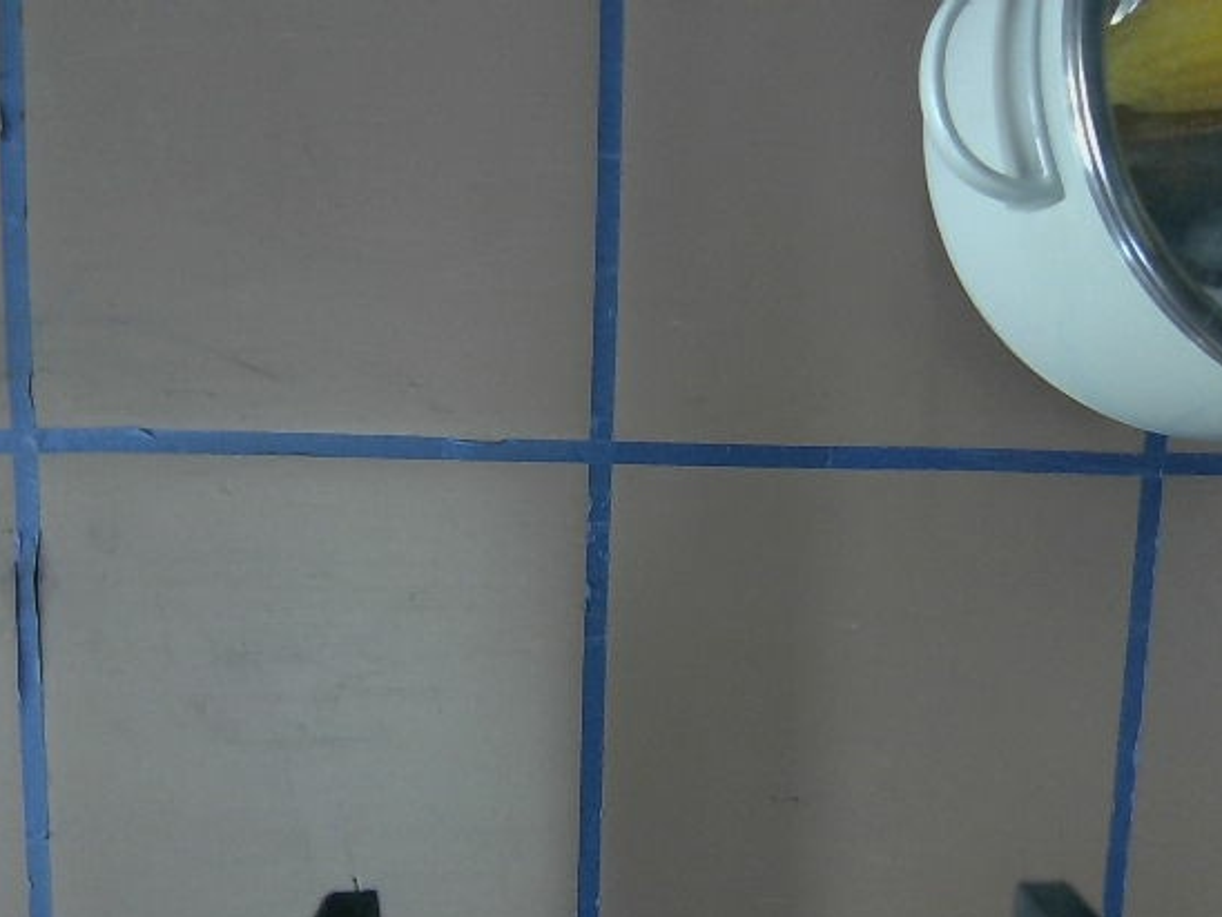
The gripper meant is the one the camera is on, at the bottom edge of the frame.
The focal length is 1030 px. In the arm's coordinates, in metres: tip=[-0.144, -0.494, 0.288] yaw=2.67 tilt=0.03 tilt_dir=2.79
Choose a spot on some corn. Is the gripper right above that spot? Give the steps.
Corn: at (1178, 54)
Spot straight below the gripper: (618, 604)
Gap right in the image ≈ 0.191 m
Gap up in the image ≈ 0.202 m
Image right, in the arm's axes = (cos(yaw), sin(yaw)) = (cos(2.67), sin(2.67)) = (-0.891, 0.454)
Image up, in the arm's axes = (-sin(yaw), cos(yaw)) = (-0.454, -0.891)
Move = gap right × image right + gap up × image up = 0.191 × (-0.891, 0.454) + 0.202 × (-0.454, -0.891) = (-0.262, -0.093) m
Goal = tip + move = (-0.144, -0.494) + (-0.262, -0.093) = (-0.406, -0.587) m
Length of the move = √((-0.262)² + (-0.093)²) = 0.278 m
Lined up (within 0.02 m)? 0.278 ≥ 0.02, so no
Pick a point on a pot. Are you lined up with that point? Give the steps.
Pot: at (1133, 251)
Spot straight below the gripper: (618, 604)
Gap right in the image ≈ 0.150 m
Gap up in the image ≈ 0.126 m
Image right, in the arm's axes = (cos(yaw), sin(yaw)) = (cos(2.67), sin(2.67)) = (-0.891, 0.454)
Image up, in the arm's axes = (-sin(yaw), cos(yaw)) = (-0.454, -0.891)
Move = gap right × image right + gap up × image up = 0.150 × (-0.891, 0.454) + 0.126 × (-0.454, -0.891) = (-0.191, -0.044) m
Goal = tip + move = (-0.144, -0.494) + (-0.191, -0.044) = (-0.335, -0.538) m
Length of the move = √((-0.191)² + (-0.044)²) = 0.196 m
Lined up (within 0.02 m)? 0.196 ≥ 0.02, so no
